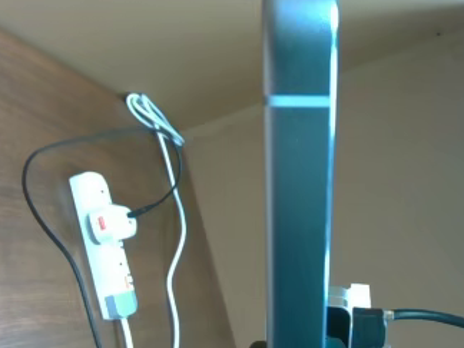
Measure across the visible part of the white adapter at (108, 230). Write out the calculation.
Physical size ≈ 20.2 cm
Opposite edges: (95, 173), (129, 315)
Apparent size = √((129 − 95)² + (315 − 173)²) = 146 px
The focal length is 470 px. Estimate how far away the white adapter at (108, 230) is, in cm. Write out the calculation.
Distance = focal length × physical size ÷ apparent size = 470 × 20.2 ÷ 146 = 65.0 cm
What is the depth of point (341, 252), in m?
0.967
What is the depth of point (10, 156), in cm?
53.9
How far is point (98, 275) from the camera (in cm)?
61.2
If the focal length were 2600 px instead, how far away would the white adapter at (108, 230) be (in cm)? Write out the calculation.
Distance = focal length × physical size ÷ apparent size = 2600 × 20.2 ÷ 146 = 359.7 cm
